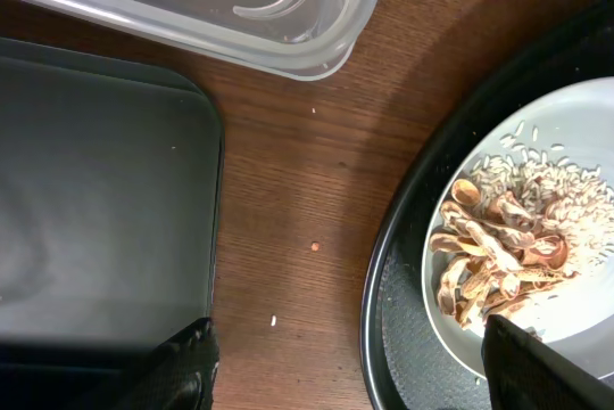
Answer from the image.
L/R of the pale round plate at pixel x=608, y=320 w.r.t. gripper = right
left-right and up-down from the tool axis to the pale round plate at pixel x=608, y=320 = right 169 mm, then down 102 mm
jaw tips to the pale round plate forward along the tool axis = 114 mm
